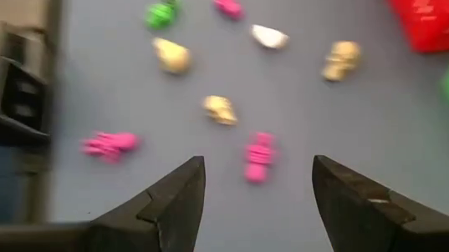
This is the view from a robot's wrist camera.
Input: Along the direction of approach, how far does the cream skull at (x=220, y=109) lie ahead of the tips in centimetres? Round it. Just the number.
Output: 9
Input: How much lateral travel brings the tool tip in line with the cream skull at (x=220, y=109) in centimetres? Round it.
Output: left 2
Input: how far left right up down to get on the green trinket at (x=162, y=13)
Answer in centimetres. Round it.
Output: left 8 and up 6
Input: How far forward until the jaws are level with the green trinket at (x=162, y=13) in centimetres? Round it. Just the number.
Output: 16
